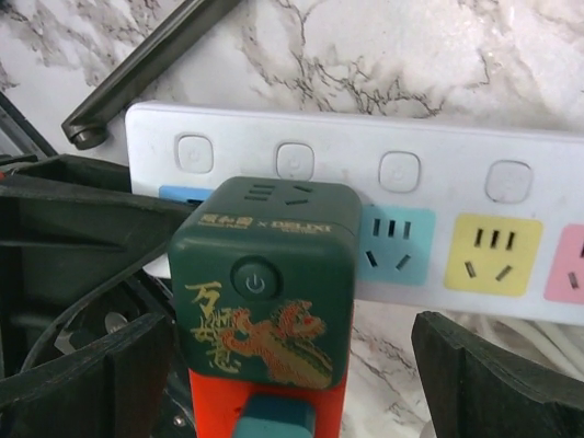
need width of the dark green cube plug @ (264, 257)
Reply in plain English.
A grasp on the dark green cube plug @ (264, 257) requires a jaw opening of about 5.4cm.

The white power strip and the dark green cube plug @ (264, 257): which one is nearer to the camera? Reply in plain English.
Of the white power strip and the dark green cube plug @ (264, 257), the one in front from the camera's view is the dark green cube plug.

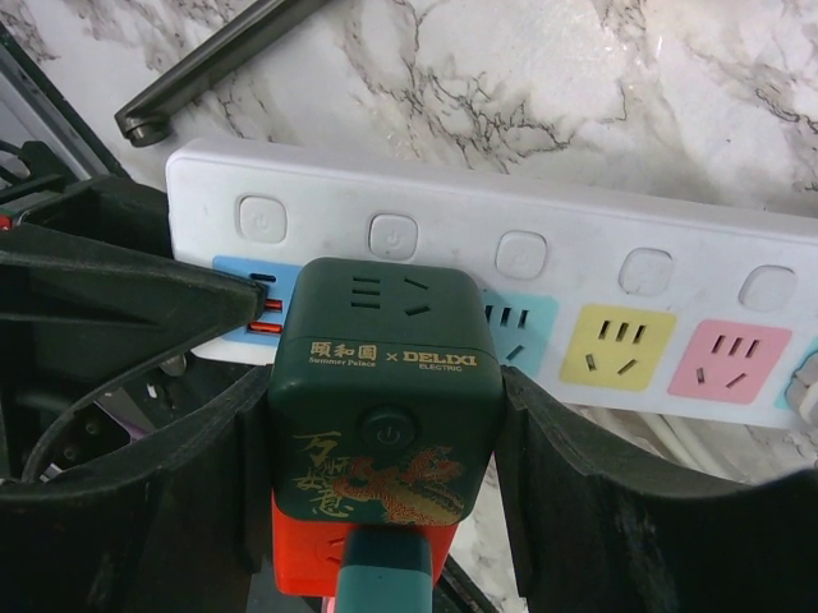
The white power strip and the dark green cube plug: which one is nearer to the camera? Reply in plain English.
Of the white power strip and the dark green cube plug, the one in front from the camera's view is the dark green cube plug.

